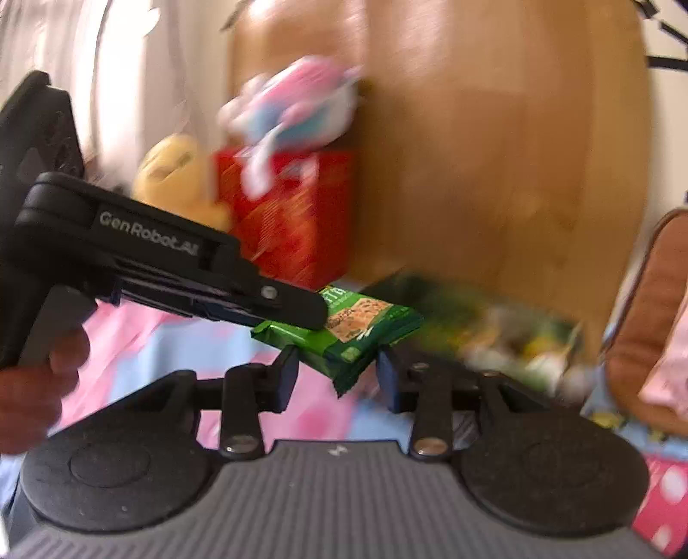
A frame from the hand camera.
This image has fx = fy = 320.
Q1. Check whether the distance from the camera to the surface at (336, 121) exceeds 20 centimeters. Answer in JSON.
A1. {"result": true}

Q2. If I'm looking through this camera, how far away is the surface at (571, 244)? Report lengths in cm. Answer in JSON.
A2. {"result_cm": 33.2}

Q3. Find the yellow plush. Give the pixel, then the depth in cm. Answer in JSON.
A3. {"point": [172, 176], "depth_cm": 39.9}

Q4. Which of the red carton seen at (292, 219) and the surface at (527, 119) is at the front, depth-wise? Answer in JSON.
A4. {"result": "surface at (527, 119)"}

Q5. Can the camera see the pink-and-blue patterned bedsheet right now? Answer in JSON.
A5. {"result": true}

